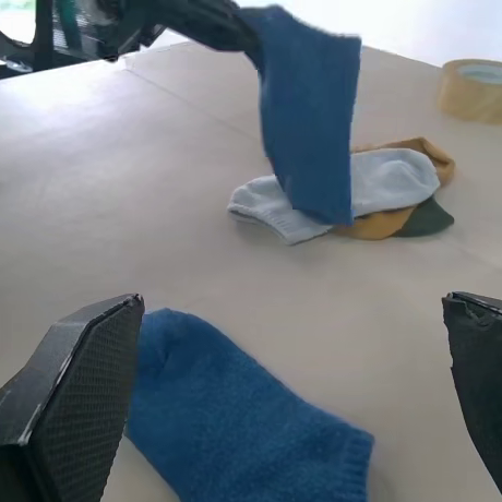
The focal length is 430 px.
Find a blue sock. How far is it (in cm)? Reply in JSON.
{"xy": [307, 66], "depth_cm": 28.8}
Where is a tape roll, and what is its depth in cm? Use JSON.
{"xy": [483, 92], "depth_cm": 51.1}
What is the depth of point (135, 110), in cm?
54.7
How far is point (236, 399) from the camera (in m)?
0.227
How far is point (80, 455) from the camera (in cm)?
6.7
